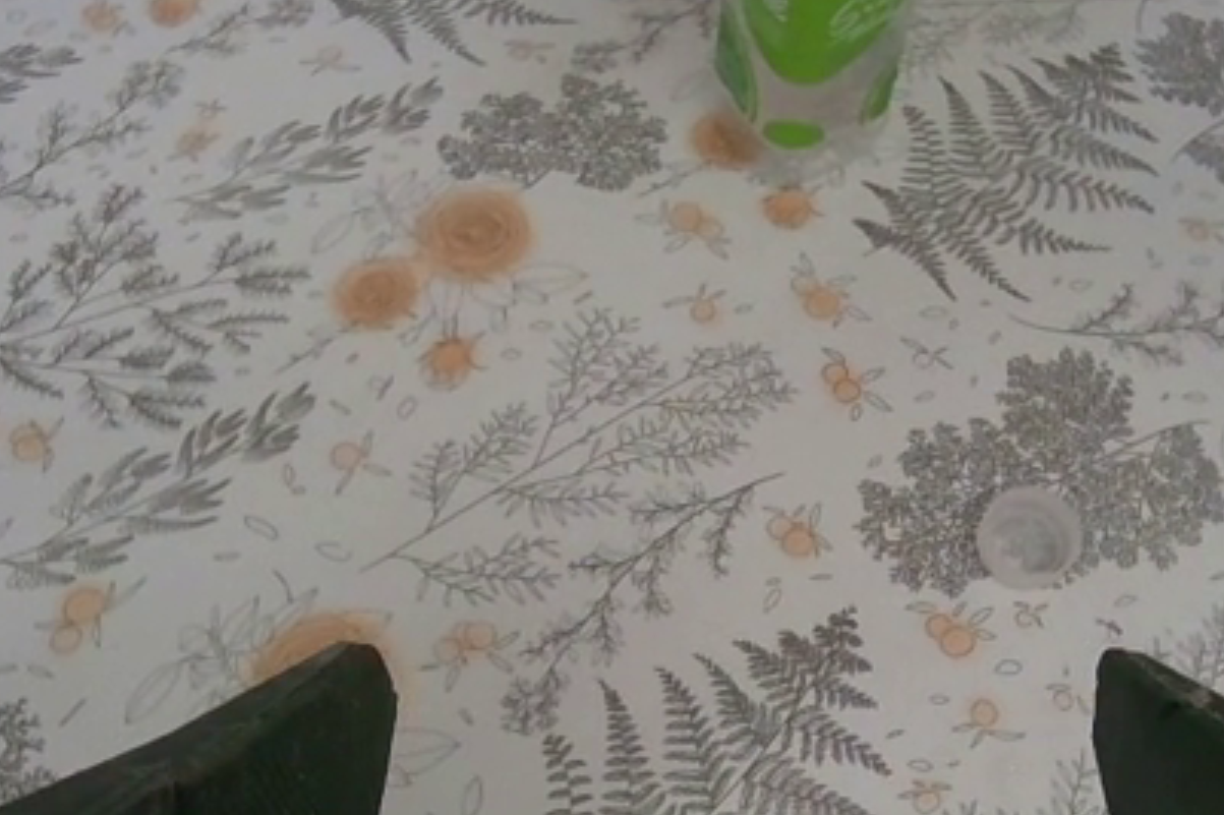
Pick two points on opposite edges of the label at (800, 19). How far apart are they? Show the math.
Physical span ~ 4.8 cm
Opposite edges: (745, 18), (891, 22)
Span in pixels = sqrt((891 - 745)**2 + (22 - 18)**2) = 146 px
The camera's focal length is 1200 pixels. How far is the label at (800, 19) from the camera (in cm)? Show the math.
Depth = focal length * physical span / span in pixels = 1200 * 4.8 / 146 = 39.5 cm
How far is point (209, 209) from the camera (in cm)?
42.7
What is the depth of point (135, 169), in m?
0.431
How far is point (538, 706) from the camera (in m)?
0.360
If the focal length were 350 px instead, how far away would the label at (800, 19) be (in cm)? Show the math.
Depth = focal length * physical span / span in pixels = 350 * 4.8 / 146 = 11.5 cm
